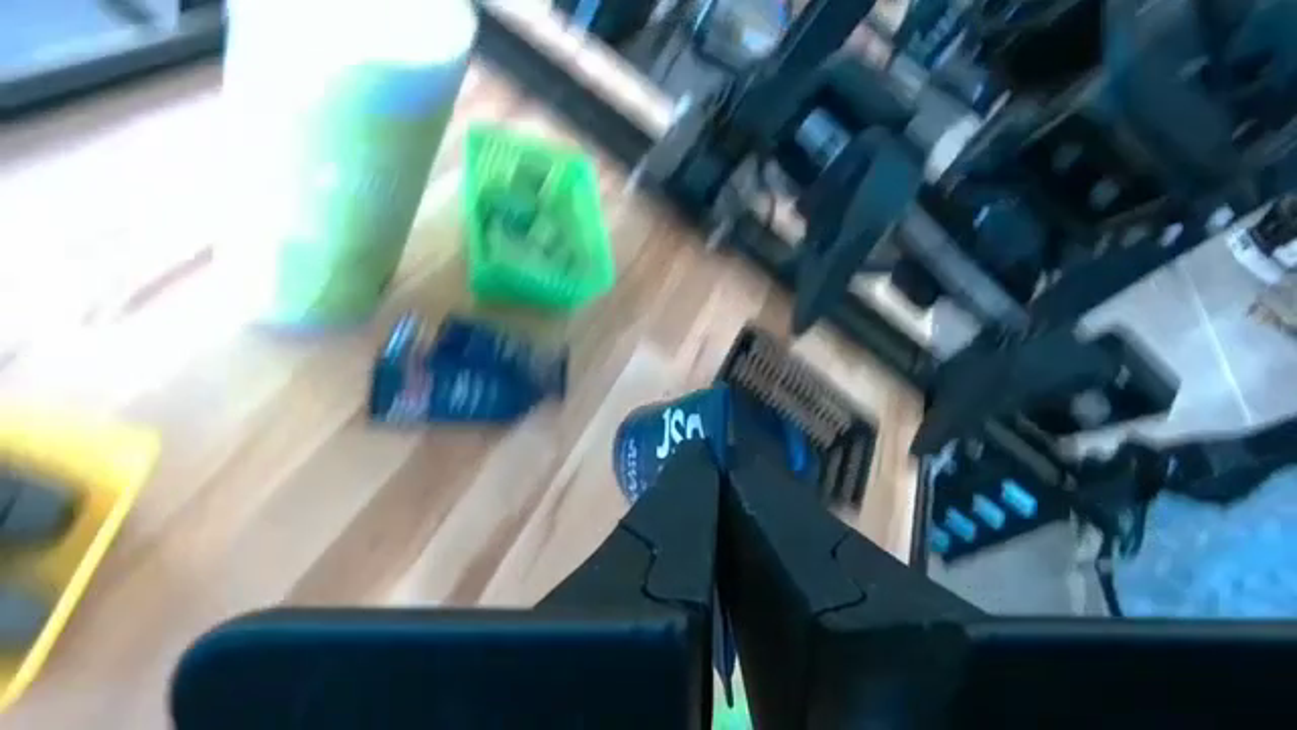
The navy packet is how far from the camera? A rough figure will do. roughly 45 cm
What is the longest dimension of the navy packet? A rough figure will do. roughly 14 cm
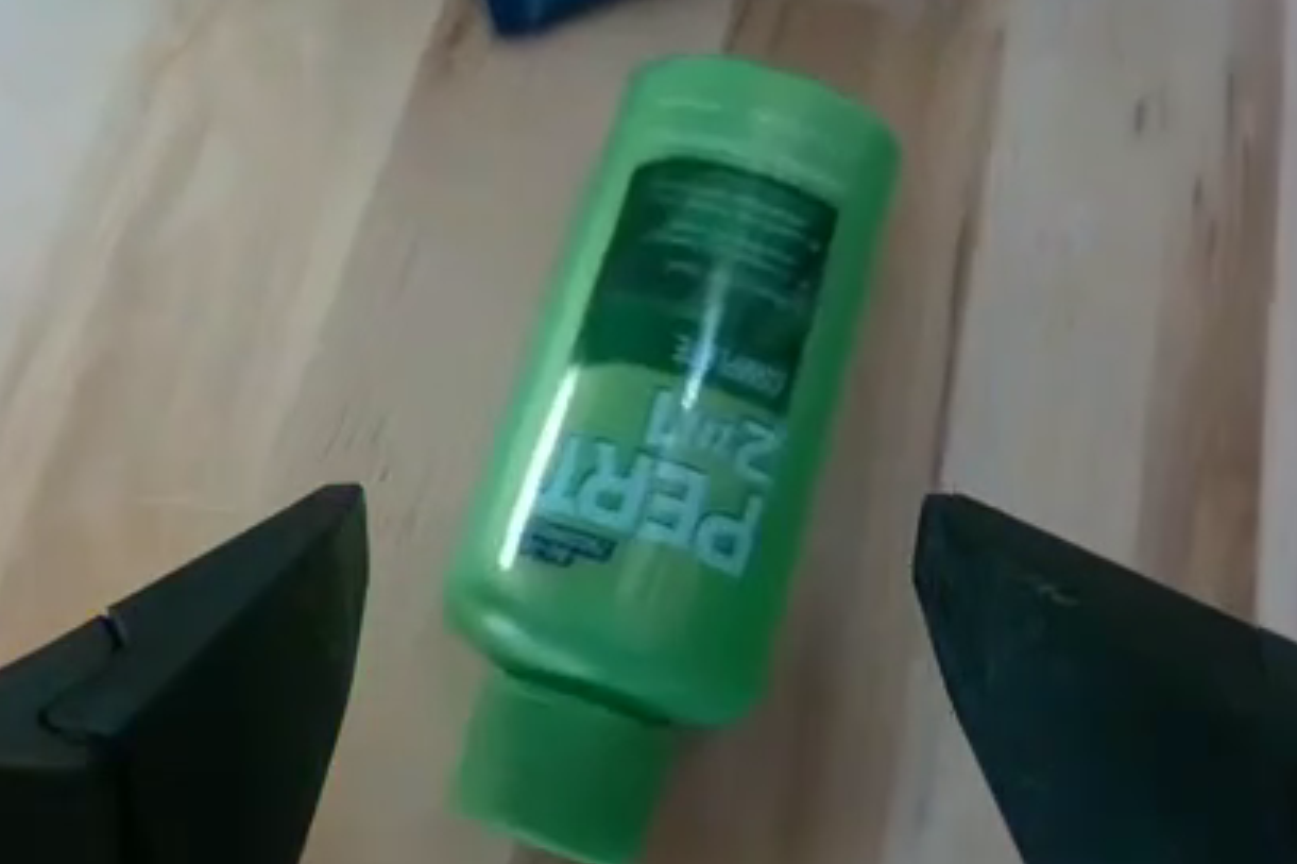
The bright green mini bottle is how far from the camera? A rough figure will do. roughly 12 cm
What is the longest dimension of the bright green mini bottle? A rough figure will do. roughly 10 cm
